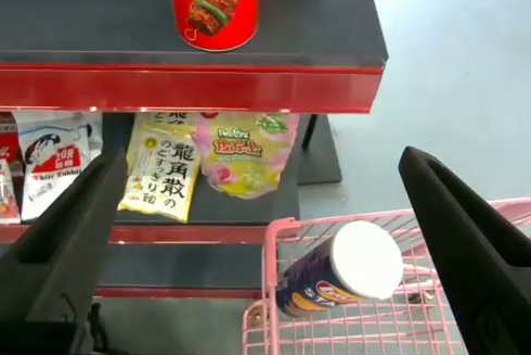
In a depth map coloured red for near and blue for far, would the white lid be redder than the cart? yes
Discarding the one that sits lower in the picture, which of the cart or the white lid is kept? the white lid
Taking image rows numbered from the top, is the row of the cart minus the row of the white lid positive or negative? positive
